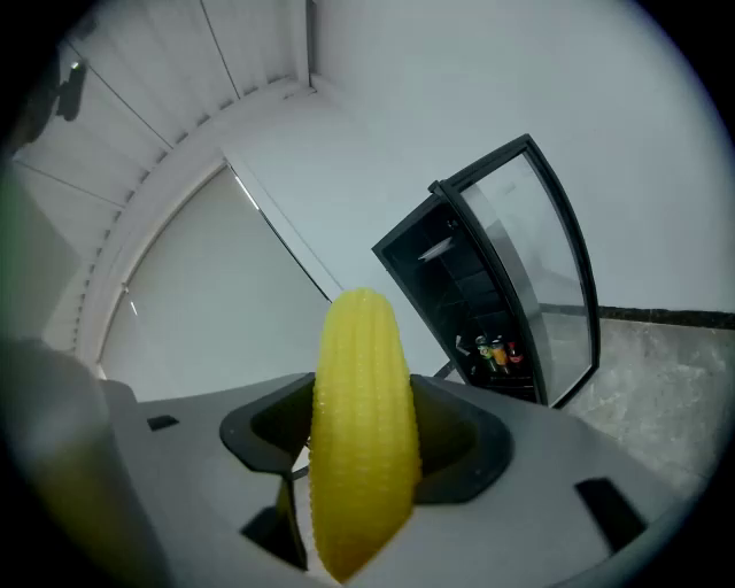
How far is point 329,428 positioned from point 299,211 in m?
1.209

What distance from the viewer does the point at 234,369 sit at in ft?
3.602

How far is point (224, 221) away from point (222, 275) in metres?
0.449

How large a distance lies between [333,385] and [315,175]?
52.56 inches

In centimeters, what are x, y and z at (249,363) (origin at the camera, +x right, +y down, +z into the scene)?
(-89.9, 55.6, 112.1)

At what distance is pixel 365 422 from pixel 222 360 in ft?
5.280

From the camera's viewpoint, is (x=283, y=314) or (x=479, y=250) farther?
(x=283, y=314)

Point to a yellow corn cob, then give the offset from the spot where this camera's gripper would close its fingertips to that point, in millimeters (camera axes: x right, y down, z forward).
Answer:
[362, 431], offset (5, 7, -44)

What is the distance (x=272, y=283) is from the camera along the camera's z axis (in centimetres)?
117.8

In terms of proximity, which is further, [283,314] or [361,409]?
[283,314]

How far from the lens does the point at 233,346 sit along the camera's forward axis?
43.41 inches

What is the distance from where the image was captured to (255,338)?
3.724ft

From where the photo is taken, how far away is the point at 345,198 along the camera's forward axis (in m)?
1.078

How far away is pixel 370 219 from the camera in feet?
3.615

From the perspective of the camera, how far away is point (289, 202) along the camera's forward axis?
3.370 ft

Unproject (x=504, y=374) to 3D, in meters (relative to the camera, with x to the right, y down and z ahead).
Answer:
(0.683, 0.422, 0.687)

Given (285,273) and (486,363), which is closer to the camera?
(486,363)

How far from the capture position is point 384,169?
1.111 metres
